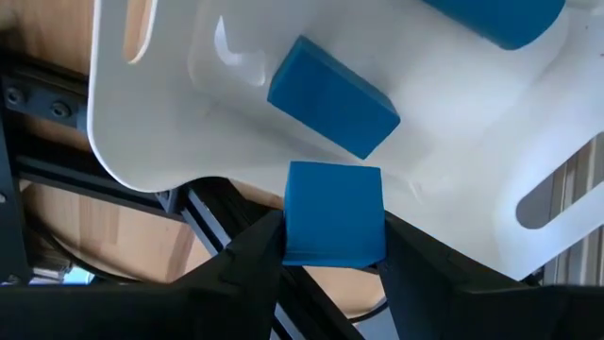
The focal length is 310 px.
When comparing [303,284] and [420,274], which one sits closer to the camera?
[420,274]

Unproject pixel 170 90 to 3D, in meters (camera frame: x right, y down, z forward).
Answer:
(-0.062, -0.038, 0.141)

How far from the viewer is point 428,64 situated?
16.5cm

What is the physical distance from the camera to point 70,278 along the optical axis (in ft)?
0.870

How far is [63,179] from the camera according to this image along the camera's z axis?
19.4 centimetres

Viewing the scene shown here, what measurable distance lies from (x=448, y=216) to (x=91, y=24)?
230 millimetres

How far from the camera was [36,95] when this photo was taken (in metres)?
0.154

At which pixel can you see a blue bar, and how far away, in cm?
(332,96), 14.7 cm

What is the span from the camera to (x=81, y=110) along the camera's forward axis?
0.156m

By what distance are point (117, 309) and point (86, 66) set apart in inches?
7.27

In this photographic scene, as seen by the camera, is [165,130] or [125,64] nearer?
[125,64]

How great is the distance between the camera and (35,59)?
0.539 ft

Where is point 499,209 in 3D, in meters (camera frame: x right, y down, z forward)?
(0.111, 0.020, 0.171)

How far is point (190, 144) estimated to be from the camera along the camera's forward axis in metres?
0.143

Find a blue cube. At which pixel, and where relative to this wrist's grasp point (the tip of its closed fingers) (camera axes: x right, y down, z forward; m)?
(333, 212), offset (-0.001, -0.007, -0.014)

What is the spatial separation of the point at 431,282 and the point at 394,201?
0.143m

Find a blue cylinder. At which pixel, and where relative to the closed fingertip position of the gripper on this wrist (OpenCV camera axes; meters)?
(495, 17), offset (0.070, -0.084, 0.016)

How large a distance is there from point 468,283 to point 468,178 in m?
0.153

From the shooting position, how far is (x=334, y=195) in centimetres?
9.8

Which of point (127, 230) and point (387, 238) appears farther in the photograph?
point (127, 230)
